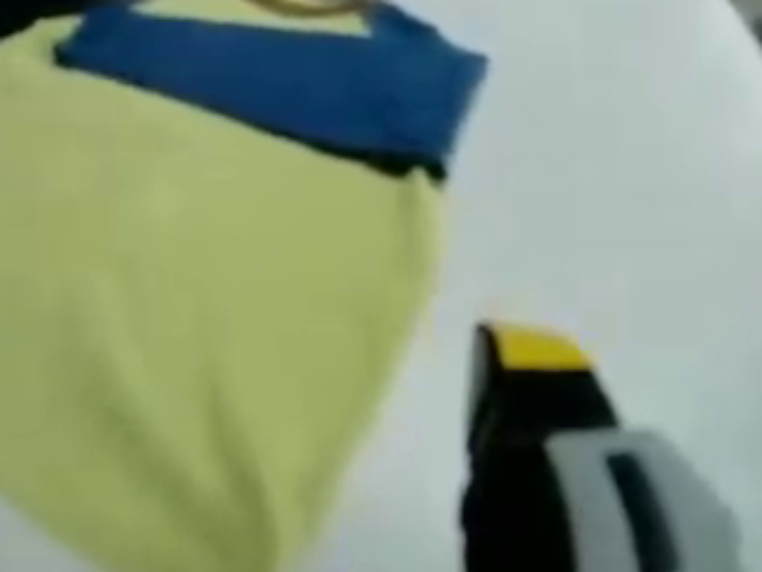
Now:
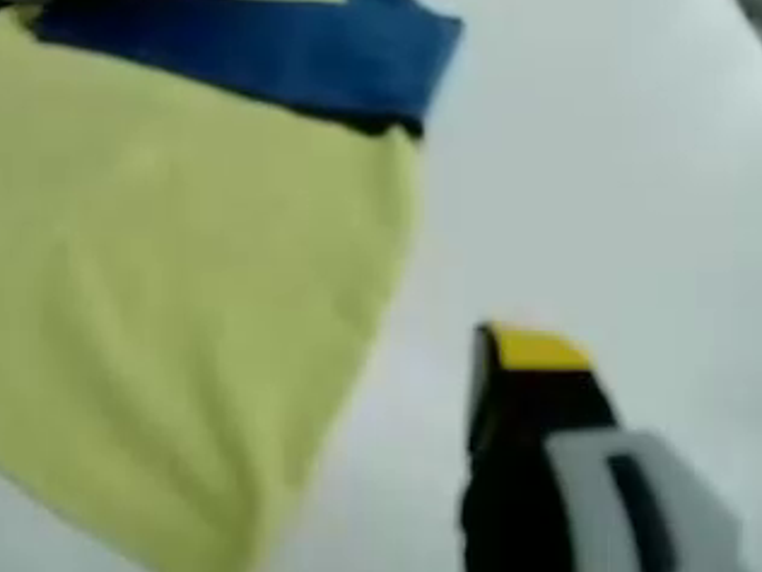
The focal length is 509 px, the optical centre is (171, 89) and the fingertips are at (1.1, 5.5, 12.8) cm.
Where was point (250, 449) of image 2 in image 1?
[265, 487]
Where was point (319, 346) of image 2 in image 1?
[335, 382]
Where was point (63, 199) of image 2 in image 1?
[78, 227]
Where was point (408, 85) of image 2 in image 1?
[431, 125]
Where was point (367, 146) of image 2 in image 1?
[388, 186]
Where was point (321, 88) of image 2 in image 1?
[343, 125]
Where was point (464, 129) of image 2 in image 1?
[486, 165]
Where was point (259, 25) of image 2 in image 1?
[282, 58]
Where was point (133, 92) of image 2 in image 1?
[153, 123]
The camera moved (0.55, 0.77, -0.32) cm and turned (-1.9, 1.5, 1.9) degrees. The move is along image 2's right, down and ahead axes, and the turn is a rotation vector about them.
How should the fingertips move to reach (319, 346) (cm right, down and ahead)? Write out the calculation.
Same point in image 1: (335, 382)
Lens distortion: too large to triangulate
Depth ≈ 18.0 cm
Right of the camera ≈ 5.9 cm
Down from the camera ≈ 10.3 cm
From the fingertips = (right, down, depth) − fingertips = (5.9, 10.3, 18.0) − (1.1, 5.5, 12.8) = (4.8, 4.8, 5.2) cm
Would closing now pinch that exact spot? no
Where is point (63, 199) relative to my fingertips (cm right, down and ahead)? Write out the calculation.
Same point in image 1: (78, 227)
Lens distortion: too large to triangulate
Depth ≈ 25.8 cm
Right of the camera ≈ -5.7 cm
Down from the camera ≈ 5.7 cm
From the fingertips = (right, down, depth) − fingertips = (-5.7, 5.7, 25.8) − (1.1, 5.5, 12.8) = (-6.8, 0.2, 13.0) cm
Would closing now pinch that exact spot? no
